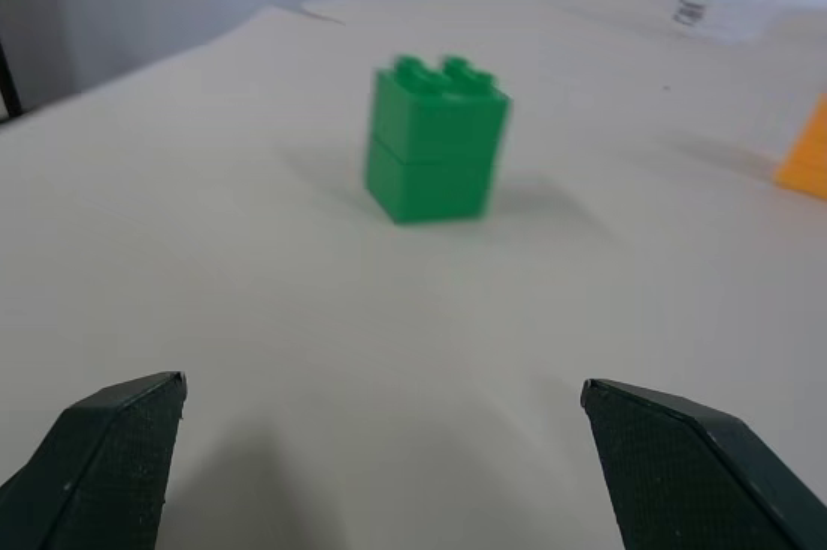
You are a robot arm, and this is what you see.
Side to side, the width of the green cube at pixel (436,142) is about 4.4 cm.
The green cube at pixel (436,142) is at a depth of 18.2 cm.
